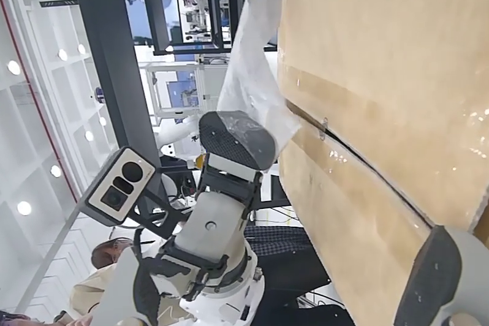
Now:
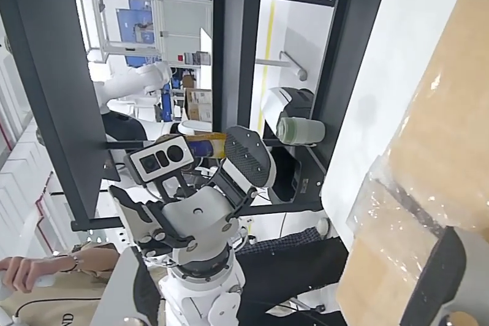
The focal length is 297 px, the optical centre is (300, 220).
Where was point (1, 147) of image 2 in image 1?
[71, 207]
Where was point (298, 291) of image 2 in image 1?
[317, 284]
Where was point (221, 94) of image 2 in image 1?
hidden
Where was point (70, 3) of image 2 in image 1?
[137, 73]
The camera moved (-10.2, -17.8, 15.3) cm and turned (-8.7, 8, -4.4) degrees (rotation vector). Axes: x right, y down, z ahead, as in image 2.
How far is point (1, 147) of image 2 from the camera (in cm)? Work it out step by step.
Match in image 1: (71, 207)
Lens distortion: too large to triangulate
Estimated depth ≈ 416.8 cm
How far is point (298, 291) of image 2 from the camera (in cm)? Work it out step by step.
Match in image 1: (317, 284)
Lens distortion: small
With the camera's turn undone = (317, 284) rotated by (8.7, -8, 4.4) degrees = (272, 238)
Shift in y = 238 - 291 = -53 px
Pixels from centre = 238 - 220 = 18 px
Depth = (focal length * move down - pixels from centre * move ahead) / shift = (297 * (-17.8) - 18 * 15.3) / (-53) = (-5286.6 - 275.4) / (-53) = -5562 / (-53) = 104.9 cm
